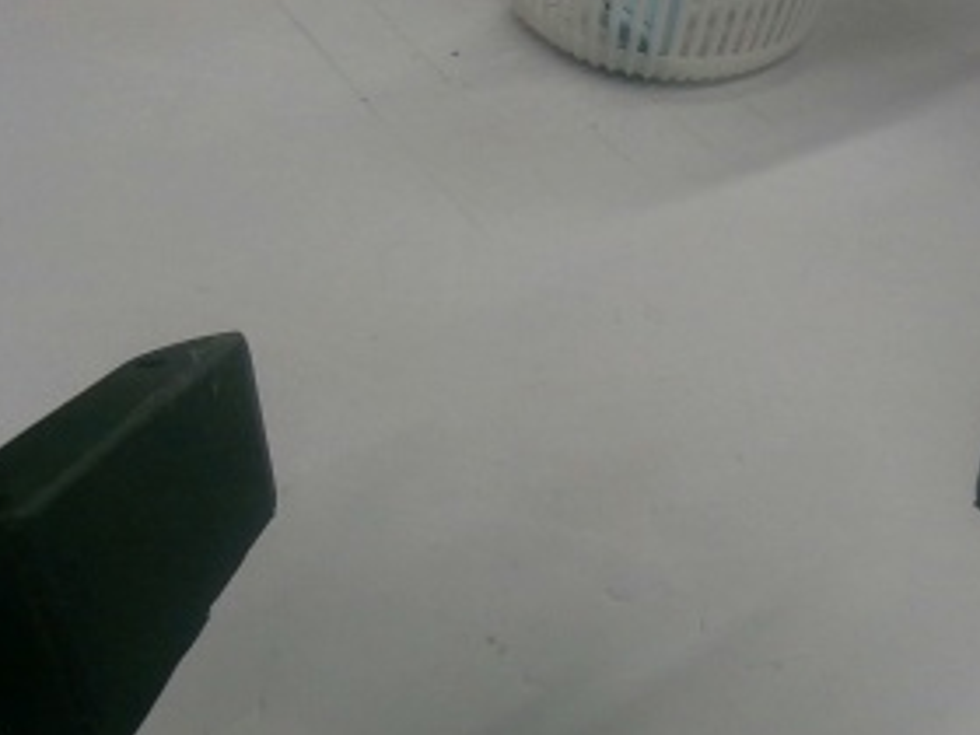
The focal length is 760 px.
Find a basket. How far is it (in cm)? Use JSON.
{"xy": [645, 36], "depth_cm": 25.3}
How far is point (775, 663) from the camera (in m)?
0.152
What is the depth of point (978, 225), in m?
0.250
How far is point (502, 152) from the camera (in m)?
0.236
